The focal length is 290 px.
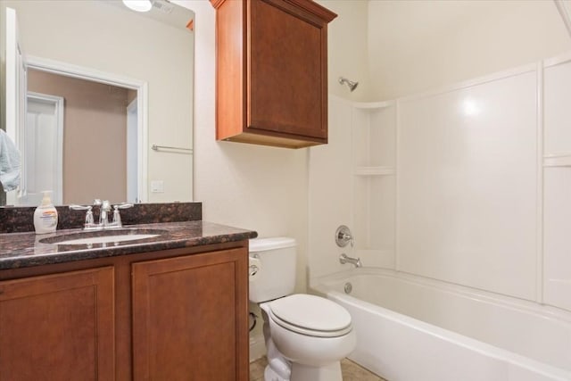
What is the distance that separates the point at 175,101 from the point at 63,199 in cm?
70

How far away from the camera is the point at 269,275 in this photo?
1697mm

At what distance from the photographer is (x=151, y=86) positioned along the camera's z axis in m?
1.52

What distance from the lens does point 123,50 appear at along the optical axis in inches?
56.7

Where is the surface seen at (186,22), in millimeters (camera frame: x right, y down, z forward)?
(-540, -911, 1603)

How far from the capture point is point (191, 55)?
5.31 feet

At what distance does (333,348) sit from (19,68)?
68.2 inches

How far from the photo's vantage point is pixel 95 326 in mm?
834

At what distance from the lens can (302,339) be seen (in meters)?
1.28

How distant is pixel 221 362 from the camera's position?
3.51 feet

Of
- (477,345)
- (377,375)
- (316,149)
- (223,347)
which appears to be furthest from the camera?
(316,149)

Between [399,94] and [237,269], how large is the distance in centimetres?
205

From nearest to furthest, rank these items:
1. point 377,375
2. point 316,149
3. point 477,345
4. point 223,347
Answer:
point 223,347 → point 477,345 → point 377,375 → point 316,149

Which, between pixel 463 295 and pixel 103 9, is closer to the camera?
pixel 103 9

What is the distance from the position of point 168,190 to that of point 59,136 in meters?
0.51

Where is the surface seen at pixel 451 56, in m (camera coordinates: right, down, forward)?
(1.20, -0.96, 2.12)

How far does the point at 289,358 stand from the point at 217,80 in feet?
4.87

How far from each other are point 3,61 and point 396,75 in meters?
2.46

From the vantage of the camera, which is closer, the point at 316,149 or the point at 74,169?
the point at 74,169

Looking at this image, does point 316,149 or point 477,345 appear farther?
point 316,149

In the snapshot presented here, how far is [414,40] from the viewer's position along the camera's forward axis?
2.35 meters

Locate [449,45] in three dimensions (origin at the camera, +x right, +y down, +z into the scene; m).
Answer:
(1.19, -1.05, 2.14)

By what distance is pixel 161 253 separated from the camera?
0.95 metres
